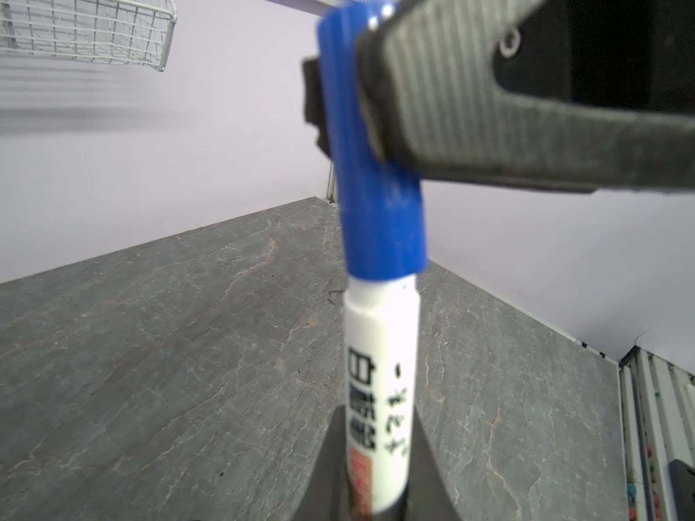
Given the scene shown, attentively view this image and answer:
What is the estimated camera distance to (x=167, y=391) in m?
0.321

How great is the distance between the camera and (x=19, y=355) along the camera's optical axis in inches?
13.02

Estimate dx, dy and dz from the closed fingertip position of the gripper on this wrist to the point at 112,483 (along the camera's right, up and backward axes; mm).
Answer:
(-197, -120, -162)

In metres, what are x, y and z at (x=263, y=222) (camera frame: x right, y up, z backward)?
(-0.171, 0.074, -0.625)

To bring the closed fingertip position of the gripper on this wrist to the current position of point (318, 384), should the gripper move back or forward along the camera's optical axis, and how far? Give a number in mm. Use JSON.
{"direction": "forward", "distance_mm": 256}

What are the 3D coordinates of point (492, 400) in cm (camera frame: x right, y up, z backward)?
(18.7, -16.8, -36.5)

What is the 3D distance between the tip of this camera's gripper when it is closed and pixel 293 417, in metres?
0.254

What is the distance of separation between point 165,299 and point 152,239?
5.90 inches

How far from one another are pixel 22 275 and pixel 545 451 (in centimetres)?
68.1

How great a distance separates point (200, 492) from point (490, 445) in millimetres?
290

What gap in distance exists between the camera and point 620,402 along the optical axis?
0.402 metres

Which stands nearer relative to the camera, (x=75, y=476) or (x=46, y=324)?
(x=75, y=476)

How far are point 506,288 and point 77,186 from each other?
0.734 meters

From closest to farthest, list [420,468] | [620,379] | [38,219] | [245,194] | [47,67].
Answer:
1. [420,468]
2. [47,67]
3. [38,219]
4. [620,379]
5. [245,194]

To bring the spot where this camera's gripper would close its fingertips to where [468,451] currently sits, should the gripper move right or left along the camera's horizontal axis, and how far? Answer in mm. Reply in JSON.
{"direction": "right", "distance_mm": 126}

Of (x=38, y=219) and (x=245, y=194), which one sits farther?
(x=245, y=194)

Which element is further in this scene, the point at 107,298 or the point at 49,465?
the point at 107,298

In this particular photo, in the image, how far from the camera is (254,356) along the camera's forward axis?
0.368 m

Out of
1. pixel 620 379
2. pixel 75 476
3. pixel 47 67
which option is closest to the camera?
pixel 75 476

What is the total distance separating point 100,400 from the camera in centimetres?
30.5

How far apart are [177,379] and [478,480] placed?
329mm

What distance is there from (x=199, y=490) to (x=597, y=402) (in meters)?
0.491

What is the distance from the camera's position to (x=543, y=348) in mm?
454

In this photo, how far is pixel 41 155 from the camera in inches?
15.13

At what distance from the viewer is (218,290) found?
1.470 ft

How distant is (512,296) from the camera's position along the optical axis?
592 millimetres

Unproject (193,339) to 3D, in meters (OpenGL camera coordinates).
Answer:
(-0.186, -0.091, -0.375)
